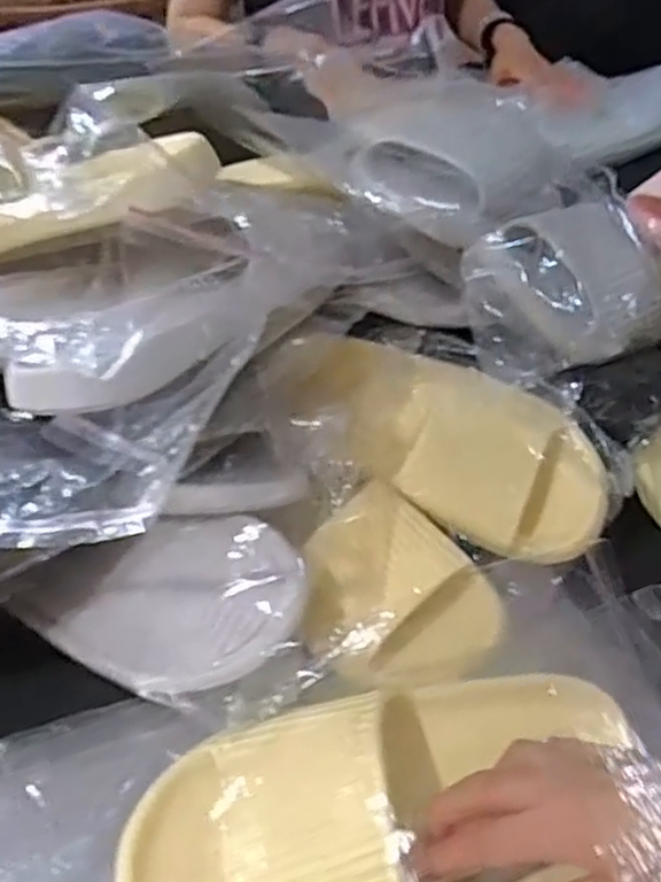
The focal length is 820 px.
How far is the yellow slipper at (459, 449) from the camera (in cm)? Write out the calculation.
Opposite edges: (276, 359), (606, 523)
Physical size parallel to the image plane ≈ 23.5 cm
Apparent size = √((606 - 276)² + (523 - 359)²) = 369 px
Depth = focal length × physical size / apparent size = 820 × 23.5 / 369 = 52.2 cm
